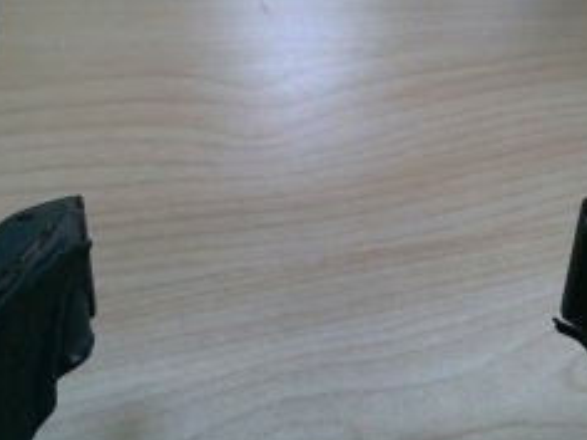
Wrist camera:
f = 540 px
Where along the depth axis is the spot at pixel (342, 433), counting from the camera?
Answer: 11.3 cm
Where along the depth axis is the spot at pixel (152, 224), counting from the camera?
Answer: 14.1 cm
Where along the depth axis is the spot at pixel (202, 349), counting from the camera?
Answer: 12.1 cm
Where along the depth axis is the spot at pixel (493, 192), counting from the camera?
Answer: 16.4 cm
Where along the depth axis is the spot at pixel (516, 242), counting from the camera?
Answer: 15.2 cm
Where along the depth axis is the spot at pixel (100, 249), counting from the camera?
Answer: 13.5 cm
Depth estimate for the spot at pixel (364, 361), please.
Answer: 12.4 cm
